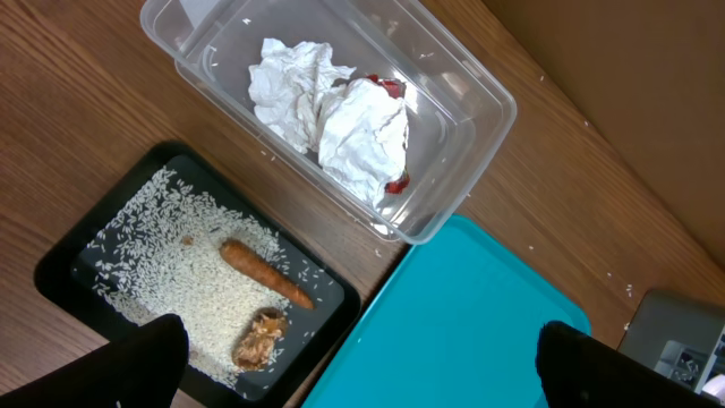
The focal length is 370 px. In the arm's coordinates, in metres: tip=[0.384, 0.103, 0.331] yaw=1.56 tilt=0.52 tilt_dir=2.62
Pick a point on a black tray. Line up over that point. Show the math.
Black tray: at (66, 271)
Going straight down, the gripper lands at: (282, 232)
Gap right in the picture ≈ -0.212 m
Gap up in the picture ≈ -0.037 m
Picture right, in the arm's axes = (cos(yaw), sin(yaw)) = (cos(1.56), sin(1.56)) = (0.011, 1.000)
Picture up, in the arm's axes = (-sin(yaw), cos(yaw)) = (-1.000, 0.011)
Move = gap right × picture right + gap up × picture up = -0.212 × (0.011, 1.000) + (-0.037) × (-1.000, 0.011) = (0.035, -0.212) m
Target = tip + move = (0.384, 0.103) + (0.035, -0.212) = (0.419, -0.109) m
Distance to move = √(0.035² + (-0.212)²) = 0.215 m
Lined up to begin with (within 0.02 m)? 0.215 ≥ 0.02, so no
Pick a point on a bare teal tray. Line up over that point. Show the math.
Bare teal tray: at (438, 349)
Going straight down, the gripper lands at: (282, 232)
Gap right in the picture ≈ 0.197 m
Gap up in the picture ≈ -0.150 m
Picture right, in the arm's axes = (cos(yaw), sin(yaw)) = (cos(1.56), sin(1.56)) = (0.011, 1.000)
Picture up, in the arm's axes = (-sin(yaw), cos(yaw)) = (-1.000, 0.011)
Move = gap right × picture right + gap up × picture up = 0.197 × (0.011, 1.000) + (-0.150) × (-1.000, 0.011) = (0.152, 0.195) m
Target = tip + move = (0.384, 0.103) + (0.152, 0.195) = (0.536, 0.298) m
Distance to move = √(0.152² + 0.195²) = 0.247 m
Lined up to begin with (within 0.02 m)? 0.247 ≥ 0.02, so no
